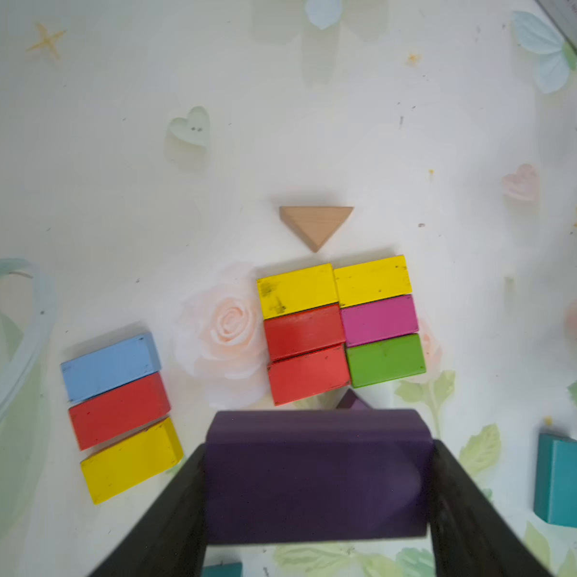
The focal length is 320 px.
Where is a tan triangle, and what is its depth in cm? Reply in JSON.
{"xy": [316, 224], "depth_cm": 24.9}
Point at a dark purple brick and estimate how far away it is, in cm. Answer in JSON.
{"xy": [316, 474], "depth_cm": 8.6}
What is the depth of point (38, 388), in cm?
24.4
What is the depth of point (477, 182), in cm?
29.7
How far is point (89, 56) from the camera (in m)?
0.274
